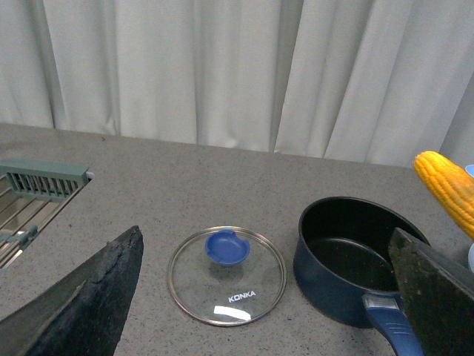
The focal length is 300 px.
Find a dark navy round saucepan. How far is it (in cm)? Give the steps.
Pixel: (343, 268)
Endpoints: (357, 326), (363, 199)
Size in pixels = √((363 - 357)² + (326 - 199)²) = 127 px
Physical size ≈ 17.6 cm
Distance = focal length · physical size / size in pixels = 300 · 17.6 / 127 = 41.6 cm
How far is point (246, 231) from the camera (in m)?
0.49
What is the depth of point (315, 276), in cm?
35.9
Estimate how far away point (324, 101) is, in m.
0.67
